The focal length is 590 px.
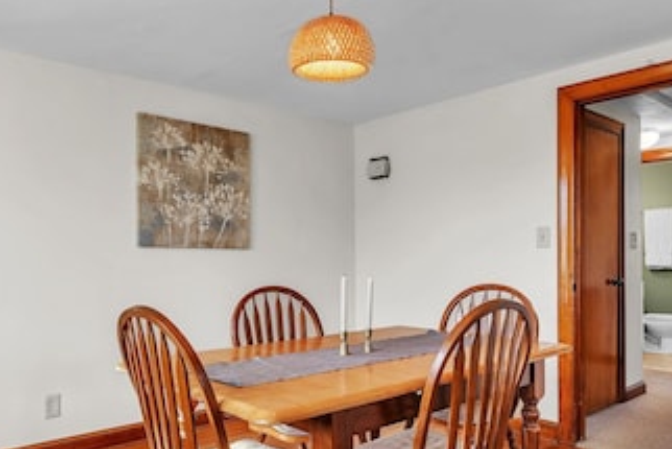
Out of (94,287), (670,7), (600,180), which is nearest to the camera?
(670,7)

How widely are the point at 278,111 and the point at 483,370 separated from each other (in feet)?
10.00

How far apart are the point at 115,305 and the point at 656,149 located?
5.36 meters

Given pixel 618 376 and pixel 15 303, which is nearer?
pixel 15 303

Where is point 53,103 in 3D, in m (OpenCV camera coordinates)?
(-1.55, -0.65, 3.19)

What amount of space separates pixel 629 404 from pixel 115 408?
3557 mm

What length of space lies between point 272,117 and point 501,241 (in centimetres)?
182

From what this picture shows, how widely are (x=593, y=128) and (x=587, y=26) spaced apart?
1.20 meters

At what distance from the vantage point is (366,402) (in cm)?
156

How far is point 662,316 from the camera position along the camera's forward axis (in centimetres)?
658

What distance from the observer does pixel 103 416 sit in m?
3.28

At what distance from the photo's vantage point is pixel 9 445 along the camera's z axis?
2890 millimetres

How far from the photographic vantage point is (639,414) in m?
4.01

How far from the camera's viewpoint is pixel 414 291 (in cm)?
433

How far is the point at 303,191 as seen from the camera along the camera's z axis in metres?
4.46

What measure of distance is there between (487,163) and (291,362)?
7.76 feet

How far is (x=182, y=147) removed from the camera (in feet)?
12.2

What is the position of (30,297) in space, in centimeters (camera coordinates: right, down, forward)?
(-164, 40, 303)

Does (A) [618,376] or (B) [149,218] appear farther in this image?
(A) [618,376]

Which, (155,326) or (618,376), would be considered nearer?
(155,326)

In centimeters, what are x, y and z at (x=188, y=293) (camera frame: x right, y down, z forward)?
(-95, 45, 371)

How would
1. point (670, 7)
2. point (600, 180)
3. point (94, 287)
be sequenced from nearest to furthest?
point (670, 7) < point (94, 287) < point (600, 180)

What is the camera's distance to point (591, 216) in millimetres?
3898
